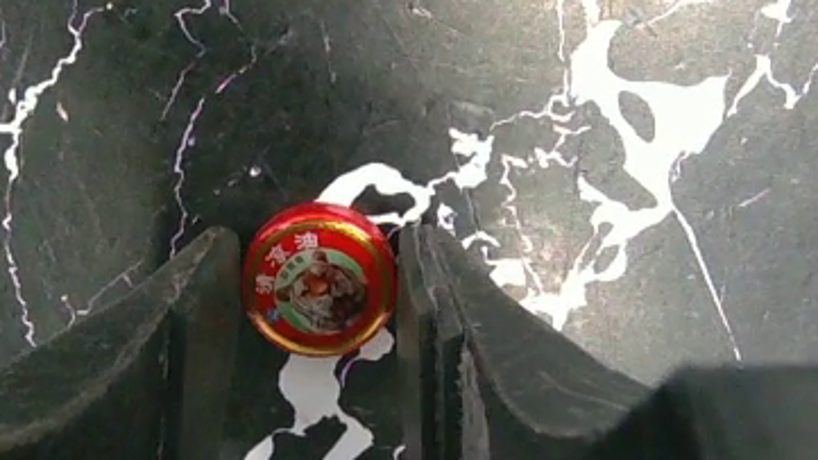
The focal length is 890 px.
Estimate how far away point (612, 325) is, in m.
0.156
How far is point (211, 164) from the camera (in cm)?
14.9
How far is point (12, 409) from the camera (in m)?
0.071
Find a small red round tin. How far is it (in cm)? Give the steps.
Location: (316, 263)
Edges: (319, 205), (319, 354)
Span in the image = 354 - 205 = 149 px
Real span ≈ 2.5 cm
Depth = focal length × real span / span in the image = 890 × 2.5 / 149 = 14.9 cm
